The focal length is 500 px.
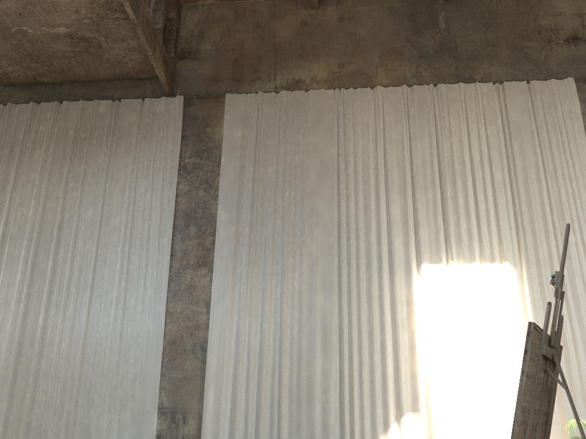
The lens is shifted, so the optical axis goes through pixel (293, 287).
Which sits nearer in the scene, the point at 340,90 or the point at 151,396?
the point at 151,396

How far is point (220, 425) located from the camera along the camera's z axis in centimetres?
924

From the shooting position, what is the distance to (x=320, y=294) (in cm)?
990

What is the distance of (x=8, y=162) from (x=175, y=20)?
518 centimetres

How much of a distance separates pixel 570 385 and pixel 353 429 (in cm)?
396

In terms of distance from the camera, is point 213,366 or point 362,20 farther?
point 362,20

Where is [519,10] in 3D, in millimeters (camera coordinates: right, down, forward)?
(5300, -6505, 11778)

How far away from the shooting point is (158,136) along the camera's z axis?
1136 centimetres

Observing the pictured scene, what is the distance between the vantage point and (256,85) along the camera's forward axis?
38.5 feet

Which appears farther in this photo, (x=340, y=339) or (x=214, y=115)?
(x=214, y=115)

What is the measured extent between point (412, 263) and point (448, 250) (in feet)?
2.50

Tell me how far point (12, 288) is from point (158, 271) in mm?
3108

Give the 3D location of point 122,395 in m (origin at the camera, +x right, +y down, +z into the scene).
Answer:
(-3.25, 2.06, 9.61)

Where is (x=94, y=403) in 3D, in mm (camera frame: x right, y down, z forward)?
(-3783, 2217, 9566)

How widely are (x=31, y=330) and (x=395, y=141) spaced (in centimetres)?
852

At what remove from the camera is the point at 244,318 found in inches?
386

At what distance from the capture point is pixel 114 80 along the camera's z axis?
12095mm

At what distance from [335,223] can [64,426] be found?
6564 millimetres

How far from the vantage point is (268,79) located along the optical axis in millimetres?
11749

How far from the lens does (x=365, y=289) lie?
9.88 m

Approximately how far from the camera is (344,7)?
12219 mm
